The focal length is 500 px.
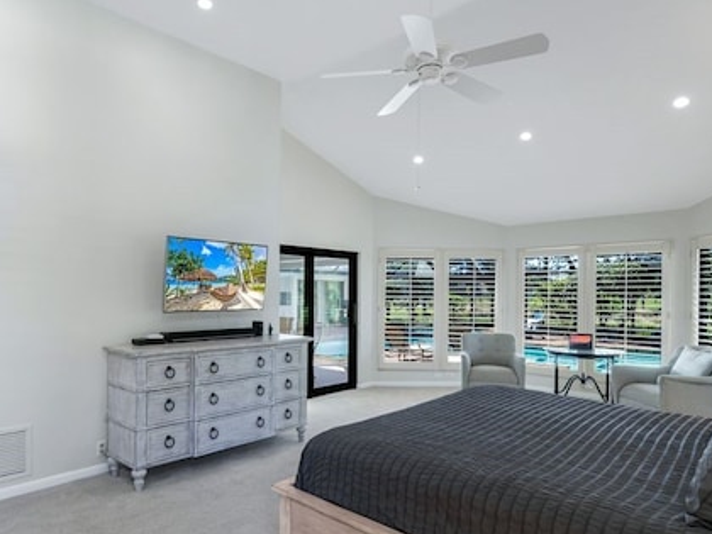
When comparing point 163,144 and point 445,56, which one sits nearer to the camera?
point 445,56

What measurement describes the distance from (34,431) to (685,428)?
4.05 m

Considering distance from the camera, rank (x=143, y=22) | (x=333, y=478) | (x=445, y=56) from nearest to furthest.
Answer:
1. (x=333, y=478)
2. (x=445, y=56)
3. (x=143, y=22)

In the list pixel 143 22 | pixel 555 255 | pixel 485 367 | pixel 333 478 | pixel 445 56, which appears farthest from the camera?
pixel 555 255

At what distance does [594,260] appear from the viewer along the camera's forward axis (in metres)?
6.87

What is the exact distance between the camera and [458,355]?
24.4 ft

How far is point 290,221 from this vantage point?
248 inches

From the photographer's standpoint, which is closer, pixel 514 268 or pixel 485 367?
pixel 485 367

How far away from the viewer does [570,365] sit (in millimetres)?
6928

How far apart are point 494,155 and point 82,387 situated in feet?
15.0

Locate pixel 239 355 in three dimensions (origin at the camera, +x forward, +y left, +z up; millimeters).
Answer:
(4033, 960, -731)

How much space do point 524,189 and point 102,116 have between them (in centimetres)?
465

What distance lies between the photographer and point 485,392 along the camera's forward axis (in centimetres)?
346

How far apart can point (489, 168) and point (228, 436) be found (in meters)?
4.05

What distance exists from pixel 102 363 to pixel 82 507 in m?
1.06

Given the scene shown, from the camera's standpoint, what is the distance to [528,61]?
416cm

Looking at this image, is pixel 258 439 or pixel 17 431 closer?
pixel 17 431

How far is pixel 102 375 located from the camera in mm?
3714

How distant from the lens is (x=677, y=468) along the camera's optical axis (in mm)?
2054

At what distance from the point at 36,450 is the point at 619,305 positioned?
657 centimetres

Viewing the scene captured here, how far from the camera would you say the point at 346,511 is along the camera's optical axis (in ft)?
7.10

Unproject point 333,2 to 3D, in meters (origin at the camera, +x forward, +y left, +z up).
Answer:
(3.82, 0.18, 1.91)

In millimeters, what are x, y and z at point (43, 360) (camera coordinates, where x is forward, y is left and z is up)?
(3408, 2231, -667)
